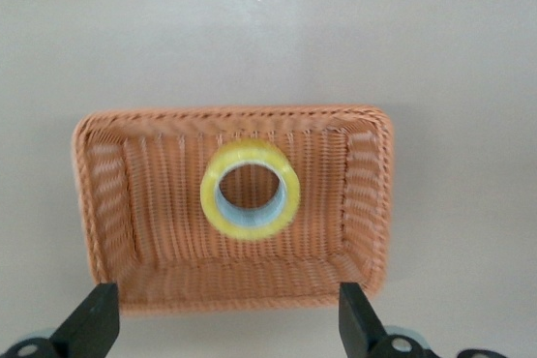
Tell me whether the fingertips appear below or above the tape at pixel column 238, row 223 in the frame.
Below.
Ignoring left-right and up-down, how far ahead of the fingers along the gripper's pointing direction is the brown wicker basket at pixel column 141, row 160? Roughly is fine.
About 30 centimeters.
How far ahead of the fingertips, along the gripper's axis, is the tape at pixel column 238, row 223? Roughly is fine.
About 27 centimeters.
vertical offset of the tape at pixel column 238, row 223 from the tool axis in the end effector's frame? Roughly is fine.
Down: 5 centimeters.
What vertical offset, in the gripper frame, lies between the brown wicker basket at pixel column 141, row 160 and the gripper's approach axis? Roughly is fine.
Up: 2 centimeters.
